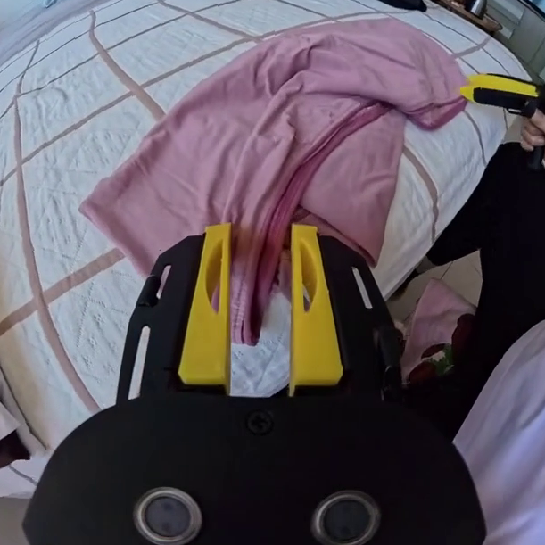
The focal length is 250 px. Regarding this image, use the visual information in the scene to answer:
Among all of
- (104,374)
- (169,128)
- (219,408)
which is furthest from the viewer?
(169,128)

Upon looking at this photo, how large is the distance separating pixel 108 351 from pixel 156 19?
604mm

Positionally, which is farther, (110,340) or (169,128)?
(169,128)

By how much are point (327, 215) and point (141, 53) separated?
39.3 cm

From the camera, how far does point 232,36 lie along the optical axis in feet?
0.881

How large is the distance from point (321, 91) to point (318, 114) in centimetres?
3.5

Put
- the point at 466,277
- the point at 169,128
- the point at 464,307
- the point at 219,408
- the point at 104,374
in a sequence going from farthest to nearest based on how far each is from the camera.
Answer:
1. the point at 466,277
2. the point at 464,307
3. the point at 169,128
4. the point at 104,374
5. the point at 219,408

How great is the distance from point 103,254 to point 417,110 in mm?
376

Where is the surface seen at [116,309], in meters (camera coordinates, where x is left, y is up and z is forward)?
(0.125, -0.034, 0.179)

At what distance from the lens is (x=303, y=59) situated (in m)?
0.223

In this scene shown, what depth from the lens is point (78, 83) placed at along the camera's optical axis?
0.243 m

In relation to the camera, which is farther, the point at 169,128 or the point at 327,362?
the point at 169,128

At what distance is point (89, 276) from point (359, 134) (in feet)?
0.975

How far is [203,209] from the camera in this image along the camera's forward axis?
0.637ft

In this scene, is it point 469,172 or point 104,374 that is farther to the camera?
point 469,172

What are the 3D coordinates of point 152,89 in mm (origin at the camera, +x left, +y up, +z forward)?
(150, 226, 234)

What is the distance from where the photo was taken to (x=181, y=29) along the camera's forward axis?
0.279 metres

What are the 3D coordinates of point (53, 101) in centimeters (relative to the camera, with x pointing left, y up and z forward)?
(35.0, 25.8, 23.2)

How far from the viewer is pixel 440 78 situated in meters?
0.267

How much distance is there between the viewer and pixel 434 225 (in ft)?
0.889

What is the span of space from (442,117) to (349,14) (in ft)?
1.020

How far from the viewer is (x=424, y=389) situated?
33.4 centimetres

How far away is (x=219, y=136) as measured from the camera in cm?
20.7
